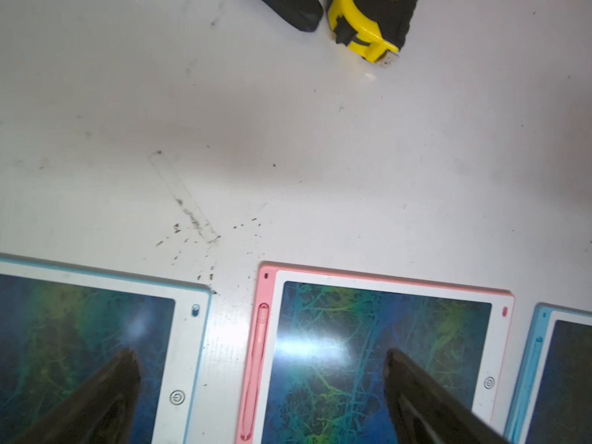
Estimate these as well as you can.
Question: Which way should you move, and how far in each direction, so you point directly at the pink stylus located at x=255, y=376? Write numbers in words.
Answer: left: zero inches, down: six inches

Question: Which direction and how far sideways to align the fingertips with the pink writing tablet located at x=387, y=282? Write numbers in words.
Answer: right: five inches

